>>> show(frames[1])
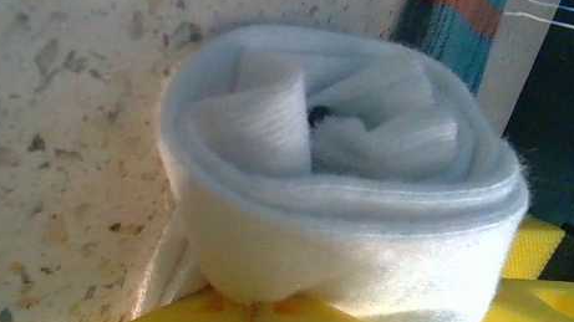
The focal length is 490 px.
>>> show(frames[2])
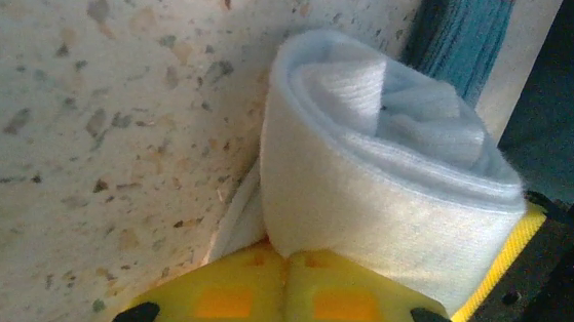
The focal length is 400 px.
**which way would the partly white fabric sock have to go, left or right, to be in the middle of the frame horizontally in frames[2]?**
Left.

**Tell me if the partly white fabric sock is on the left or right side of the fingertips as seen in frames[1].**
Right.

